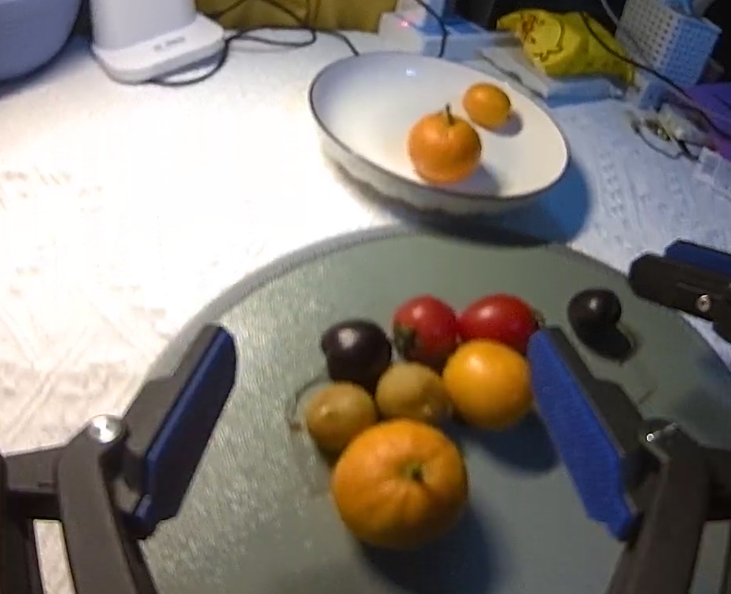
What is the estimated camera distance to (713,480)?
2.50 inches

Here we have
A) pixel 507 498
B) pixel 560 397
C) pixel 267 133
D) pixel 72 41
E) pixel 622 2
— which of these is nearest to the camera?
pixel 560 397

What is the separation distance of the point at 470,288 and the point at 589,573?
0.15 m

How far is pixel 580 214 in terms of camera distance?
0.30m

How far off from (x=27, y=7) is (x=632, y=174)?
1.575 feet

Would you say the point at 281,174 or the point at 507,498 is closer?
the point at 507,498

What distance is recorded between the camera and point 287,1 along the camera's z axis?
397mm

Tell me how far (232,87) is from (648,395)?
0.34m

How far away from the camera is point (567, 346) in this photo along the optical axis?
4.07 inches

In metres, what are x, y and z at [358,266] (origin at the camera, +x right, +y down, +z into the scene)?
(-0.004, -0.015, 0.234)

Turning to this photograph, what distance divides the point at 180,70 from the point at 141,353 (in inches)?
9.87

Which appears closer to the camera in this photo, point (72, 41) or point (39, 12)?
point (39, 12)

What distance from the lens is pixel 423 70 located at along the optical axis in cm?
34.6

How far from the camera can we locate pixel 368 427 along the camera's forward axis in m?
0.16

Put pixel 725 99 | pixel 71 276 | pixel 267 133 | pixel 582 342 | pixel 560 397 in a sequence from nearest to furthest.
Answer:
pixel 560 397
pixel 71 276
pixel 582 342
pixel 267 133
pixel 725 99

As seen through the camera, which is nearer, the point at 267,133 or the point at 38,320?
the point at 38,320

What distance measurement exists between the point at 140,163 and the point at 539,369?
244 mm

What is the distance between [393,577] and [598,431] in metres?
0.10

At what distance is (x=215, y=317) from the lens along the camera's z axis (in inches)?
7.89

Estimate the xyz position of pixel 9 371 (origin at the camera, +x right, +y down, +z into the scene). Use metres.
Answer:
(-0.147, 0.038, 0.160)

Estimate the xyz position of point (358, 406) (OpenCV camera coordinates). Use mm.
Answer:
(-2, 38, 163)

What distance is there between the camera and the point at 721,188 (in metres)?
0.35

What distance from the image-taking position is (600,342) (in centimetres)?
22.6
